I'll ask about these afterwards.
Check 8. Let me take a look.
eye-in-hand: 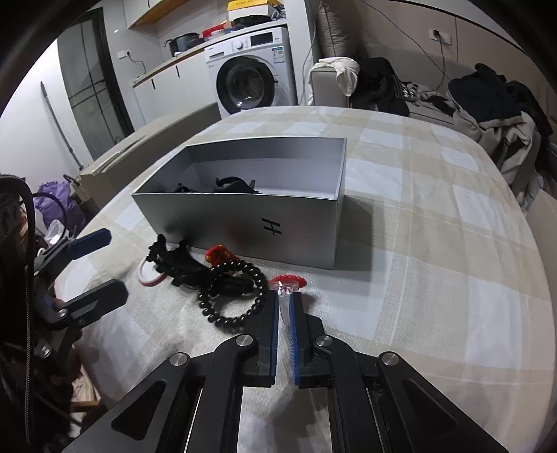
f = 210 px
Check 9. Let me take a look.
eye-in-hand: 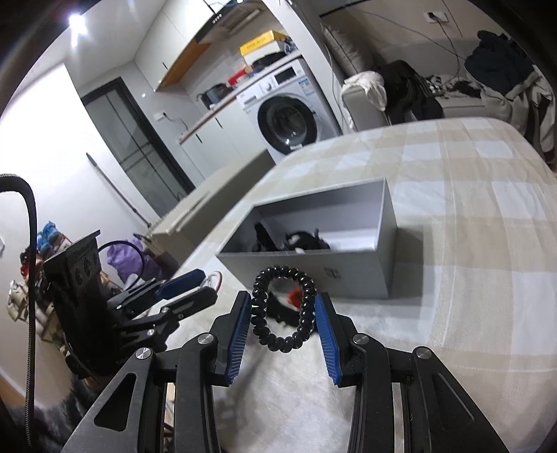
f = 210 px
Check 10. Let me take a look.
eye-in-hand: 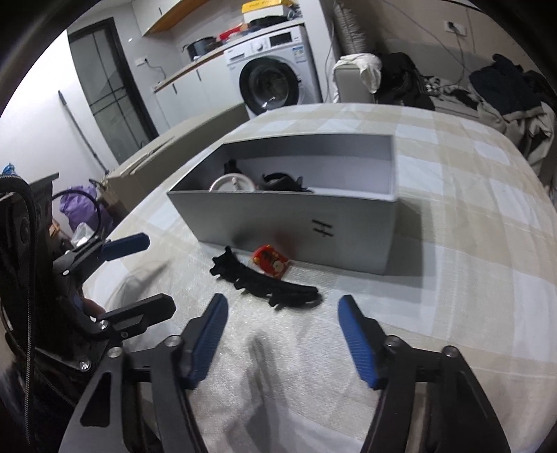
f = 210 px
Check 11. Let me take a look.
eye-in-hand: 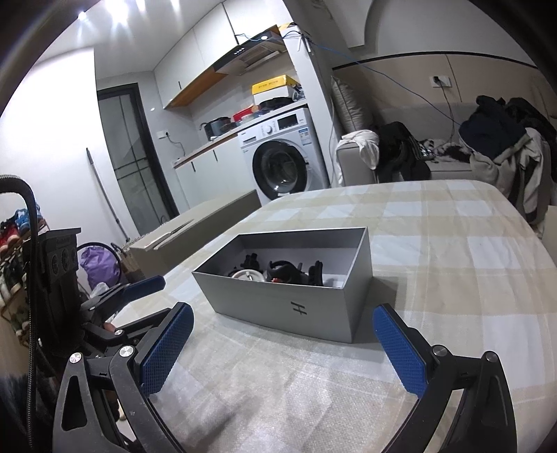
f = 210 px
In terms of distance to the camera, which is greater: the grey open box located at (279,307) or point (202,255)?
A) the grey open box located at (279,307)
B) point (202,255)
B
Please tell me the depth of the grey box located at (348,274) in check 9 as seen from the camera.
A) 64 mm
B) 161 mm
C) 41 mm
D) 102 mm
B
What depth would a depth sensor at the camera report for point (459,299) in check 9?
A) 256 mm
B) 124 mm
B
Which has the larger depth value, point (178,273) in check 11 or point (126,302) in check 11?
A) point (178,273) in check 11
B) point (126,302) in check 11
A
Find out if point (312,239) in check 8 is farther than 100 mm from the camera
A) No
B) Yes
B
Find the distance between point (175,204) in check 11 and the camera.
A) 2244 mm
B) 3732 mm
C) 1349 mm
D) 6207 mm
A
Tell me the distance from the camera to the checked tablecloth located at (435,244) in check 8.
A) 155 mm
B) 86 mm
A
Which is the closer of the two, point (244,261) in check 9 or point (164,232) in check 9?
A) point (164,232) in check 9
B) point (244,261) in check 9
B
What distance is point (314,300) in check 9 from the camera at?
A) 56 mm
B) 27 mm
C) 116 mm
C
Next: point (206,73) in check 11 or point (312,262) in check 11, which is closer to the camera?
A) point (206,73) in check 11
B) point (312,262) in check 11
B
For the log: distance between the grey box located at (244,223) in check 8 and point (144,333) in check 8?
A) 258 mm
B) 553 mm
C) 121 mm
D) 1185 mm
C
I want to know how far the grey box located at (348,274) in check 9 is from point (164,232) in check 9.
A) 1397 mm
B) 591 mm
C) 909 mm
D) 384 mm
B
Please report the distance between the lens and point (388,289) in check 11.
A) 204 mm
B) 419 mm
A
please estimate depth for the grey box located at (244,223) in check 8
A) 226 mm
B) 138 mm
B
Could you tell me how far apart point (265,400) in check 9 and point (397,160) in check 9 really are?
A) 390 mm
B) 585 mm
A
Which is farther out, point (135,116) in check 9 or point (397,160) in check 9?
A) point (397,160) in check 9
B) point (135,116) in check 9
B
